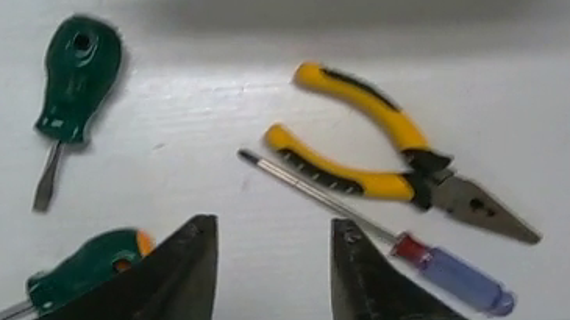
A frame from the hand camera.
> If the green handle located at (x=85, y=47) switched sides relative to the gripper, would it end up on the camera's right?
yes
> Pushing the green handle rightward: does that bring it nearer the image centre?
yes
